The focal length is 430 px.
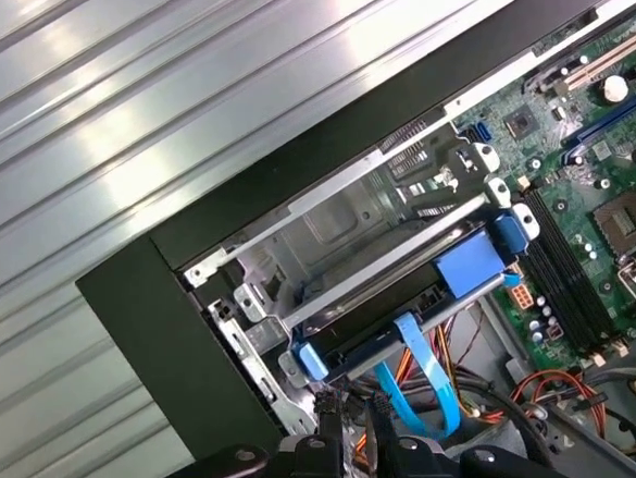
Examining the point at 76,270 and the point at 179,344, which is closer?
the point at 179,344

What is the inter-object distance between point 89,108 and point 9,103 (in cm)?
6.1

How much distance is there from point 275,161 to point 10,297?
0.971 feet

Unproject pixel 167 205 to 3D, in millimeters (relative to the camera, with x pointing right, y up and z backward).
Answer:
(-120, 27, -344)

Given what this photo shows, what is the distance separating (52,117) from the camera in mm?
339

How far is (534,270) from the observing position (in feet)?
1.081

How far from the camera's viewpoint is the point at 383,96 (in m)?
0.172

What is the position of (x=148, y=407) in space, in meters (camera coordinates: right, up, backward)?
(-0.138, -0.137, -0.347)

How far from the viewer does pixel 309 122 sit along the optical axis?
346mm

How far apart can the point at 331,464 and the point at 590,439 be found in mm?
257

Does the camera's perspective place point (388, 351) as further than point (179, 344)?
Yes

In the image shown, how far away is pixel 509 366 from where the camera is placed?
13.44 inches

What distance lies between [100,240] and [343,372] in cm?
24.2

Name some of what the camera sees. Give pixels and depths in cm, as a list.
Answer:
- disk [410,292]: 19.5 cm

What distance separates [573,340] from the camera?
333 mm

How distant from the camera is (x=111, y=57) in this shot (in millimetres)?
339

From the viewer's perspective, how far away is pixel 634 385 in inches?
12.45
